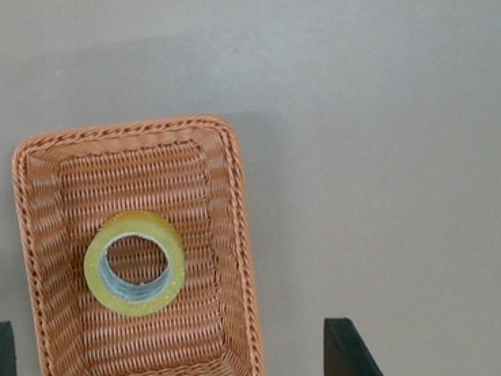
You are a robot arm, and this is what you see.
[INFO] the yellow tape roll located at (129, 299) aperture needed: 10.9cm.
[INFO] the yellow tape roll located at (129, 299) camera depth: 58.4cm.
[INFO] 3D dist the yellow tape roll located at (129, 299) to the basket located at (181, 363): 12.6cm.
